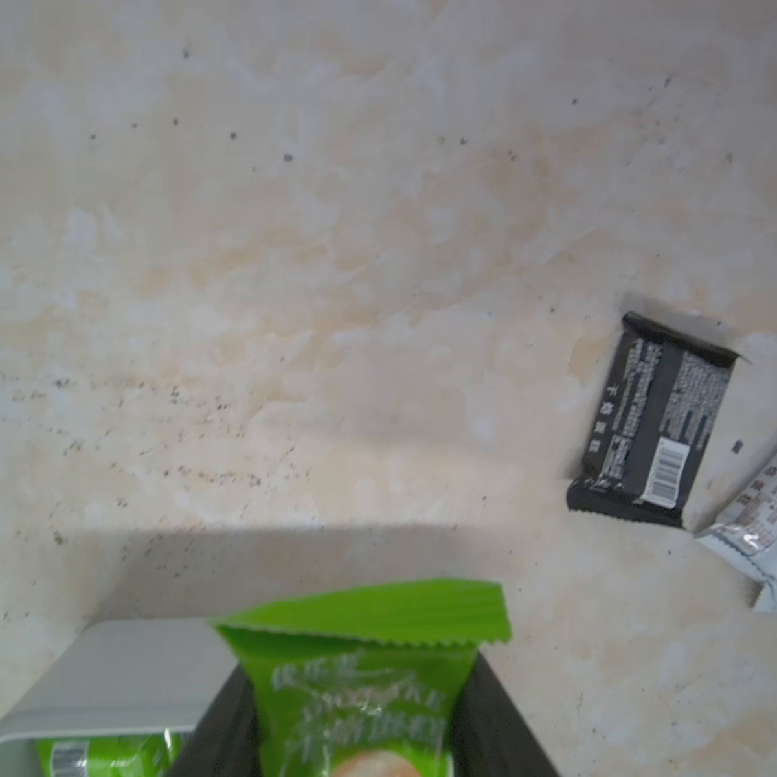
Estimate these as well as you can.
**How much is the width of the black packet at [669, 373]?
(1) 4.6 cm
(2) 9.6 cm
(3) 20.1 cm
(4) 42.0 cm**
(1) 4.6 cm

**Can you tell me which is farther away, the black packet at [669, 373] or the green packet at [371, 726]?
(1) the green packet
(2) the black packet**
(2) the black packet

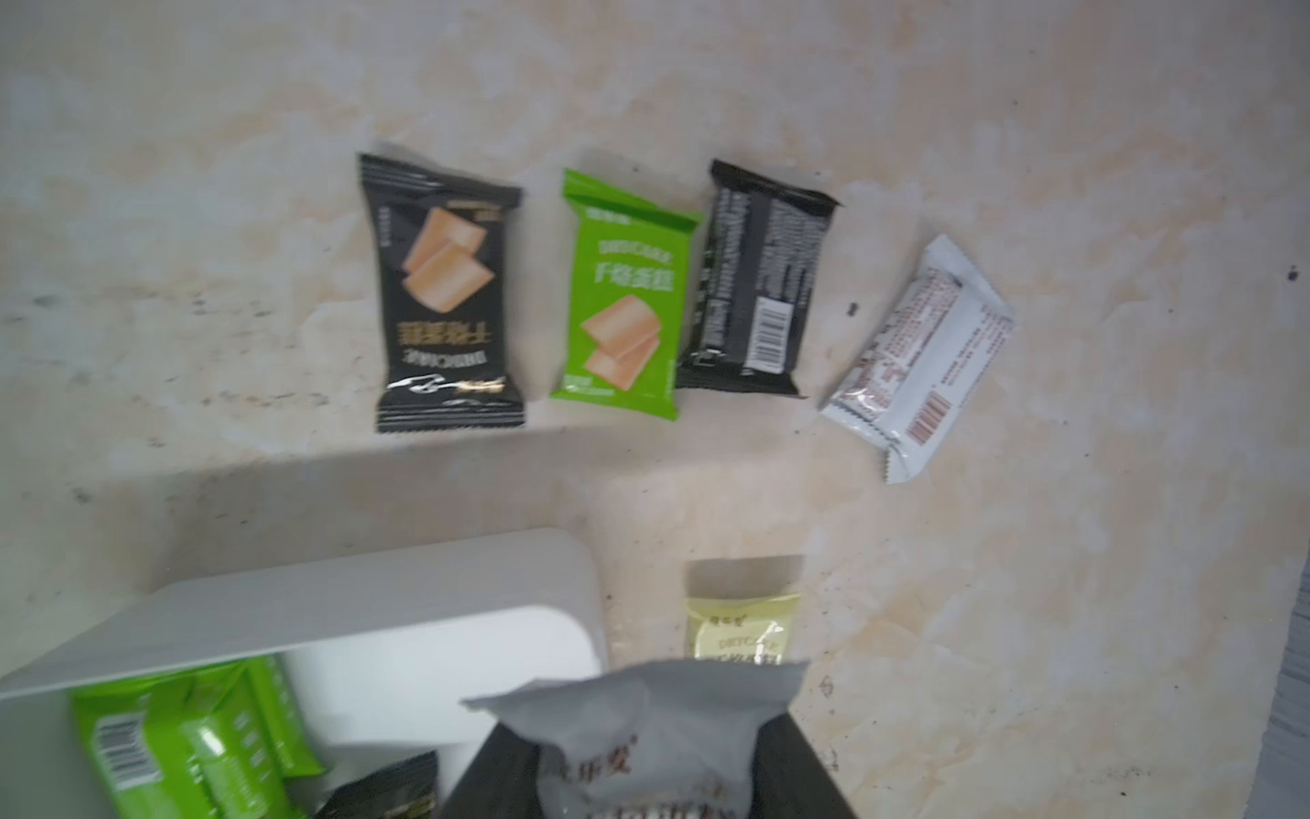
**How much is the width of the barcode-up packet at [898, 399]?
(1) 2.5 cm
(2) 4.7 cm**
(2) 4.7 cm

**Can you tell me which is farther away, the small green packet at [634, 237] or the pale yellow packet at [734, 629]?
(1) the pale yellow packet
(2) the small green packet**
(1) the pale yellow packet

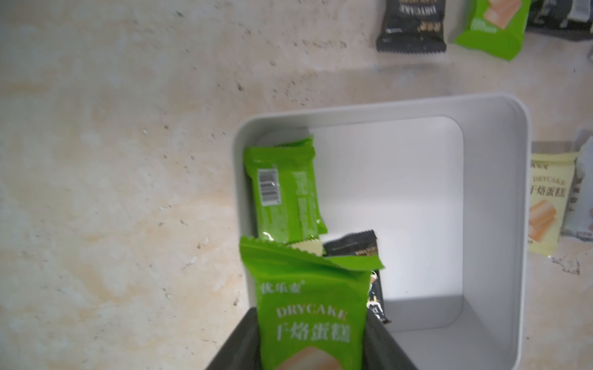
**How much is the width of the green packet back-up at [281, 172]?
(1) 2.6 cm
(2) 4.6 cm
(3) 1.5 cm
(4) 8.1 cm**
(2) 4.6 cm

